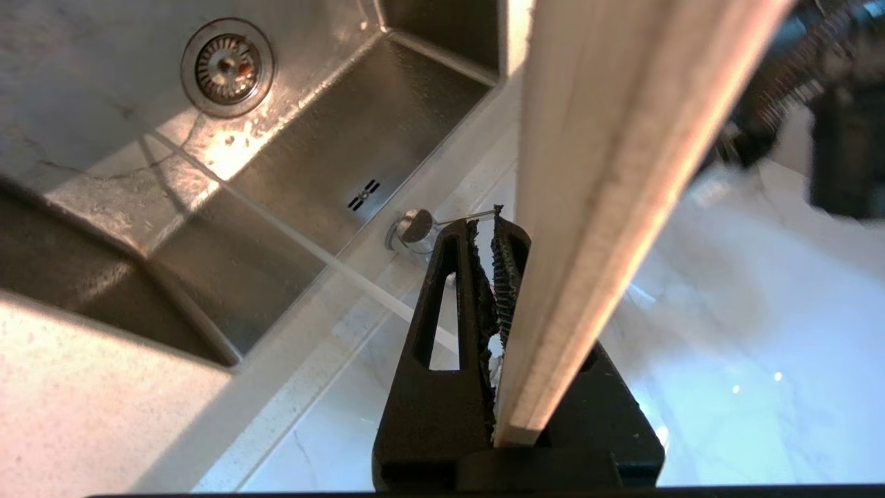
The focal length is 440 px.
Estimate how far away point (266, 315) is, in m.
0.516
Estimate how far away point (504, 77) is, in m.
0.615
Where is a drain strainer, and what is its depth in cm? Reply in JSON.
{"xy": [229, 57], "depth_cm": 51.2}
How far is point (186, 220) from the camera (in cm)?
56.9
